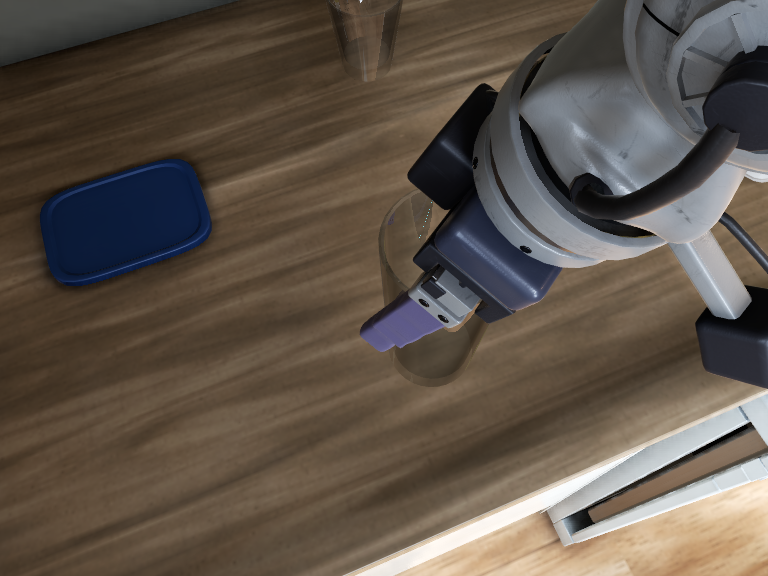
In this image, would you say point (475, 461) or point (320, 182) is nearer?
point (475, 461)

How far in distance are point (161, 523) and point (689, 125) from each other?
0.466 metres

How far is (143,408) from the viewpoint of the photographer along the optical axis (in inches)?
20.46

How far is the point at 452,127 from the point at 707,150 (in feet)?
0.358

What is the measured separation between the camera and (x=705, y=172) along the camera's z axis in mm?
123

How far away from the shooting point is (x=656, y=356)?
537 millimetres

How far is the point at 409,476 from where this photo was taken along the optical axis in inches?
19.47

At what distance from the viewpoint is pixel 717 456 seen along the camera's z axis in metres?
0.732

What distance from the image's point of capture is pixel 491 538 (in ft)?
4.381

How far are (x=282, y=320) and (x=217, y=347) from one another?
5.8 cm

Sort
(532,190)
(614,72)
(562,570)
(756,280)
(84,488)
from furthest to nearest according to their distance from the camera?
1. (562,570)
2. (756,280)
3. (84,488)
4. (532,190)
5. (614,72)

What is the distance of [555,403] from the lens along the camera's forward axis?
1.704 feet

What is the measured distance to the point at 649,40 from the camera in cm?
12.6

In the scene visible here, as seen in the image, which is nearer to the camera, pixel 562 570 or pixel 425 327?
pixel 425 327

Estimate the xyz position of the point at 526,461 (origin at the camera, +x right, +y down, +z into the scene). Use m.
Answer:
(0.110, 0.134, 0.499)

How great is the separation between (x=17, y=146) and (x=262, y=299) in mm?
306

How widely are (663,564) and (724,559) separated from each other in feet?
0.412

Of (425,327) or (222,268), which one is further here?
(222,268)

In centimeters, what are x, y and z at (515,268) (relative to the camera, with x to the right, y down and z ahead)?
(4.2, -0.6, 20.7)

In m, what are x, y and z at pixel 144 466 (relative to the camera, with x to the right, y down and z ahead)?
(-0.185, 0.138, 0.499)

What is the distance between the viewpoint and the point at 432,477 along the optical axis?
494 mm

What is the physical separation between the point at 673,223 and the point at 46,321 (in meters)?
0.533

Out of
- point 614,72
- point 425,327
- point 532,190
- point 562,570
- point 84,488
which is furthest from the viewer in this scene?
point 562,570
